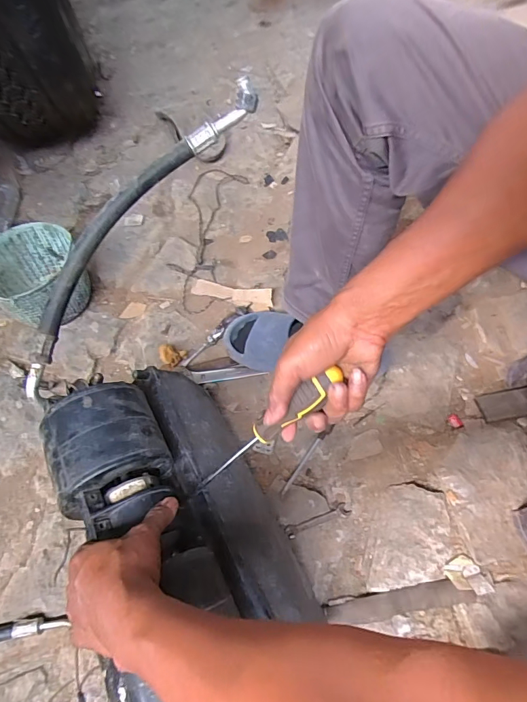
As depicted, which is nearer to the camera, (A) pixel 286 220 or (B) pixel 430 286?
(B) pixel 430 286

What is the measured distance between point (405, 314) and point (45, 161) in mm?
1021

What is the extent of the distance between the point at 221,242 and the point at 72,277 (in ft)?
1.54

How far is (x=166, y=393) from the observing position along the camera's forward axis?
550 millimetres

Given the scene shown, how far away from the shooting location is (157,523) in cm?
38.1

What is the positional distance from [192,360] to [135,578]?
1.629 ft

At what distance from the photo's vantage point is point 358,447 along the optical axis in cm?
69.5

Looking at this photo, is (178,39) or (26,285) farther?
(178,39)

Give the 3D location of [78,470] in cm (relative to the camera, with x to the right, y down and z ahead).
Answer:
(-18.6, 12.0, 41.8)

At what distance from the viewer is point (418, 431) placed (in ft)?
2.30

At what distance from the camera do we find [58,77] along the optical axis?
0.76 metres

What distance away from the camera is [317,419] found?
384mm

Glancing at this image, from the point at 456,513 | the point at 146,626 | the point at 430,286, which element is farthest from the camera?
the point at 456,513

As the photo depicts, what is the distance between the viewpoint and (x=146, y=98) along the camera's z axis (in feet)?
3.64

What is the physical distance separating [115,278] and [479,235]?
741mm

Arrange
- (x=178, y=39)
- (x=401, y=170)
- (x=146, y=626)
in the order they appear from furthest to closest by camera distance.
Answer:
(x=178, y=39) → (x=401, y=170) → (x=146, y=626)

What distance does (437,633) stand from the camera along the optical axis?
0.56 meters

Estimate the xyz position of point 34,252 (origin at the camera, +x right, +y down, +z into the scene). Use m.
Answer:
(-0.456, -0.196, 0.828)

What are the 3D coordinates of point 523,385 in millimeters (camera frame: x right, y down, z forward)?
(449, 59, 718)

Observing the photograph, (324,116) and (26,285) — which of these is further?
(26,285)

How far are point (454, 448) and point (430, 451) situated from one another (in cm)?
3.7

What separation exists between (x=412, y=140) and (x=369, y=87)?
6.0cm

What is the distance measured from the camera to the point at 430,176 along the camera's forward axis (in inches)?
15.39
